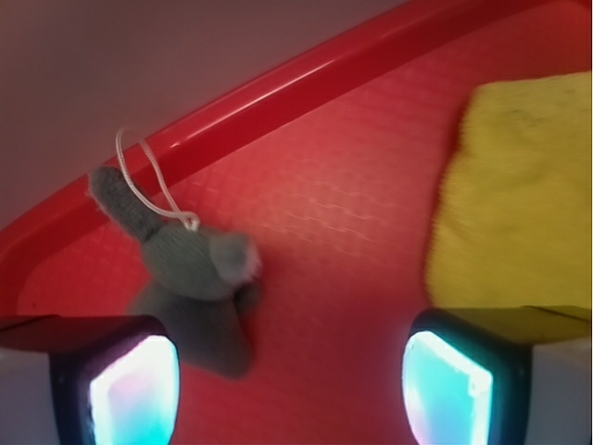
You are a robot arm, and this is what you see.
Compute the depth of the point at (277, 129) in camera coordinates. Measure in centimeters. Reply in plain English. Somewhere near 15.6 cm.
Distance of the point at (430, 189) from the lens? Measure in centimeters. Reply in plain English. I'd say 14.8 cm.
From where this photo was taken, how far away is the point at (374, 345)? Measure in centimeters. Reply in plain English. About 14.8 cm.
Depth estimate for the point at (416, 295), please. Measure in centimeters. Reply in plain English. Depth: 14.7 cm.
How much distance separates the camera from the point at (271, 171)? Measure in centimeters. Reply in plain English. Close to 15.6 cm.
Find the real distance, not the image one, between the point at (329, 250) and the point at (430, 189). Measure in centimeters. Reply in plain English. About 5.8 cm, straight-line.
